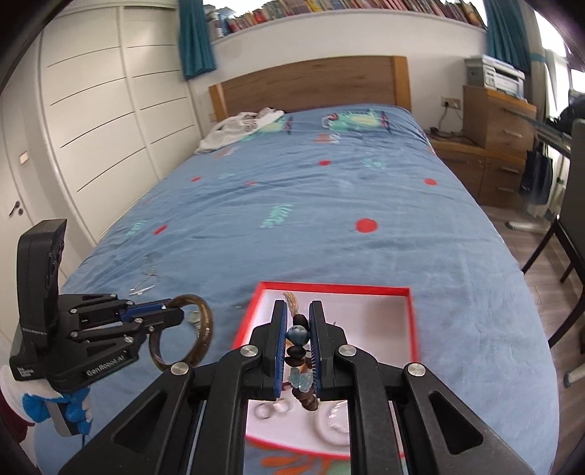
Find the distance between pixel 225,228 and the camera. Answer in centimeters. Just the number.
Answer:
49.7
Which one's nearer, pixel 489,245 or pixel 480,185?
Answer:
pixel 489,245
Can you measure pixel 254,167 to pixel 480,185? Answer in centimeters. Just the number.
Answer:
144.6
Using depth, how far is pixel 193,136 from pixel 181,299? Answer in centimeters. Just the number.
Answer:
209.1
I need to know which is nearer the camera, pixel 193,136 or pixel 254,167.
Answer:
pixel 254,167
